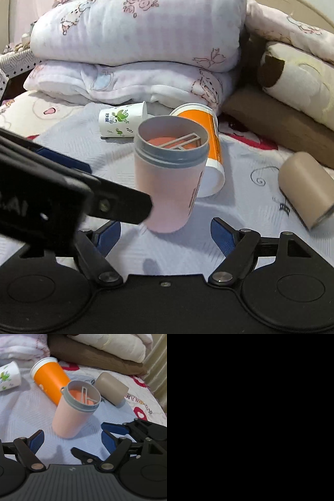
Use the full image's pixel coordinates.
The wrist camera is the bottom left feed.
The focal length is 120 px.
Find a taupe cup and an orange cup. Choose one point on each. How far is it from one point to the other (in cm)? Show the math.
Taupe cup: pixel (111, 388), depth ≈ 37.0 cm
Orange cup: pixel (51, 380), depth ≈ 28.6 cm
Difference across the image ≈ 18.1 cm
Depth difference = 37.0 - 28.6 = 8.4 cm
Straight-line distance = sqrt(difference across the image^2 + depth difference^2) = sqrt(18.1^2 + 8.4^2) = 20.0 cm
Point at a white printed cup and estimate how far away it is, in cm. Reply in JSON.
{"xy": [4, 379], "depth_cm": 24.2}
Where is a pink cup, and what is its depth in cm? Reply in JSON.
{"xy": [72, 415], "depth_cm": 19.4}
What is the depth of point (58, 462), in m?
0.212
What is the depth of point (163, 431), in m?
0.149
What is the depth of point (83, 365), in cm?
56.7
